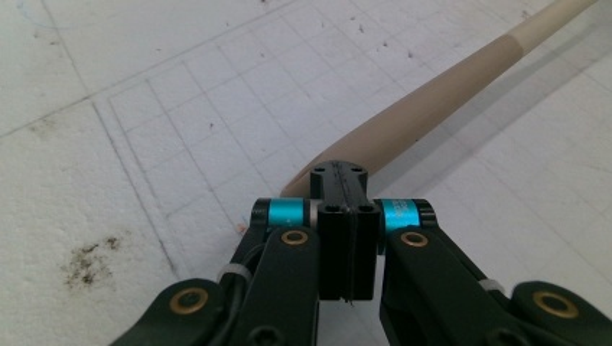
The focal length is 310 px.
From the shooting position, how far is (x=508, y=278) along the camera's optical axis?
110mm

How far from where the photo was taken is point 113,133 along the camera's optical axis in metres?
0.14

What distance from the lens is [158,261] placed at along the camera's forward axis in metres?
0.12

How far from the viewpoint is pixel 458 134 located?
0.14 m

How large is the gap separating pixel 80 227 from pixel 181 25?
0.12 meters

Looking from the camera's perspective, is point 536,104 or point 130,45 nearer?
point 536,104

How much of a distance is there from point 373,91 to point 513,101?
65mm

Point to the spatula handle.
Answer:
(404, 126)

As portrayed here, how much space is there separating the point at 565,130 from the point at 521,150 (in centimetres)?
2.5

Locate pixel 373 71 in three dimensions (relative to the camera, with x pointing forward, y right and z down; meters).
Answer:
(0.154, 0.033, -0.050)

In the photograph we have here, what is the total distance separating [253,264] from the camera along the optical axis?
0.07m

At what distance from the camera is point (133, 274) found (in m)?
0.11

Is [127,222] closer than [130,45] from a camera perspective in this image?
Yes

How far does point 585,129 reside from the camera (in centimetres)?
13.8

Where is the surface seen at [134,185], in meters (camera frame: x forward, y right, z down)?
(0.129, -0.071, 0.005)

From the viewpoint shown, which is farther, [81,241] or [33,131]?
[33,131]

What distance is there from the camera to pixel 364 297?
0.260ft

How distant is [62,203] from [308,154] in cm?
10.1
